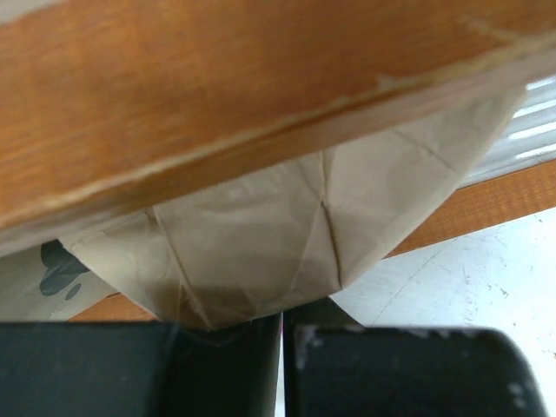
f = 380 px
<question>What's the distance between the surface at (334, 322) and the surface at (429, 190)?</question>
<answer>Roughly 3.2 centimeters</answer>
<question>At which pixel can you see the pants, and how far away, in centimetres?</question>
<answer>Can't see any pants</answer>
